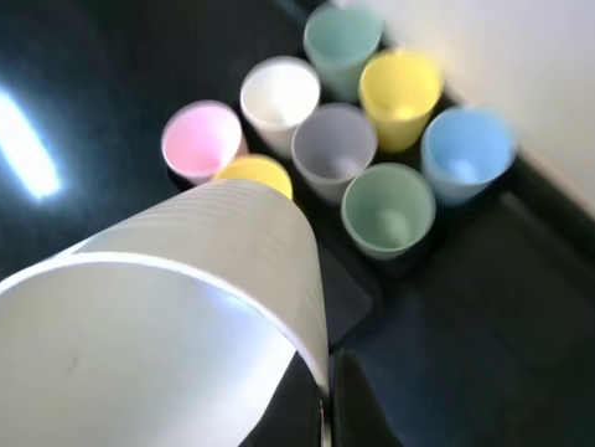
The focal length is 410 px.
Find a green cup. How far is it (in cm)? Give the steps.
Location: (388, 199)
Edges: (351, 234), (425, 183)
Apparent size = sqrt((425 - 351)**2 + (234 - 183)**2) = 90 px
Real size ~ 8.3 cm
Distance from the camera = focal length * real size / apparent size = 410 * 8.3 / 90 = 37.8 cm
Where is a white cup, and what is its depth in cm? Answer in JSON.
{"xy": [280, 88], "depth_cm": 41.2}
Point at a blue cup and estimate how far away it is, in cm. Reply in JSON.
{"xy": [467, 138], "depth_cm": 39.3}
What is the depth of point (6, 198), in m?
0.492
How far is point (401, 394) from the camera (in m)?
0.392
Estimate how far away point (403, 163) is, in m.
0.433
